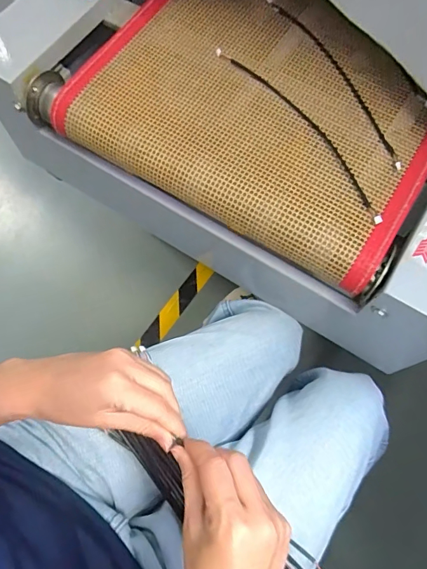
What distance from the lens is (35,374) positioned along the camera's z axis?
30.3 cm

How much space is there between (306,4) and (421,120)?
19.7 centimetres

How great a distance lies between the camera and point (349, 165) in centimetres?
44.4

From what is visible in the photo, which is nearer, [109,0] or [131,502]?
[131,502]

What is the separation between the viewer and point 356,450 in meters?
0.45

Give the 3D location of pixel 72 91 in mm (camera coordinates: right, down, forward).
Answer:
(-159, -218, 473)

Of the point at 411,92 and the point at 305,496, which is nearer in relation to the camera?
the point at 305,496

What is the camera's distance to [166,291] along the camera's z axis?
110.9cm

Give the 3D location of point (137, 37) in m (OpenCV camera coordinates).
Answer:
(-0.089, -0.291, 0.493)

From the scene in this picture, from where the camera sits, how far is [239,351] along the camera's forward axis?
1.616 ft

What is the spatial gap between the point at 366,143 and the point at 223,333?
268mm

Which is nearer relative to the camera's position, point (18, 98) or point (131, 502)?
point (131, 502)

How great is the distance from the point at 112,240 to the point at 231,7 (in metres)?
0.71

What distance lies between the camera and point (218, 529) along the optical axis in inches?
9.47

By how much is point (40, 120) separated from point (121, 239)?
1.972 ft

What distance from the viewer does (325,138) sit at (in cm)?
46.1

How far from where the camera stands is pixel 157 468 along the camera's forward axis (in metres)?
0.41

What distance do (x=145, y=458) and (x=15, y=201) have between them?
967 millimetres

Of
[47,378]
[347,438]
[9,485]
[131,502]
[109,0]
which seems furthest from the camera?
[109,0]

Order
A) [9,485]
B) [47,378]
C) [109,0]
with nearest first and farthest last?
[47,378] → [9,485] → [109,0]

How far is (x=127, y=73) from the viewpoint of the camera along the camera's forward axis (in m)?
0.49

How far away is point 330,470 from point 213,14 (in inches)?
21.24

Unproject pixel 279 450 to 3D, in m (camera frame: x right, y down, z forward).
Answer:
(0.069, 0.173, 0.438)
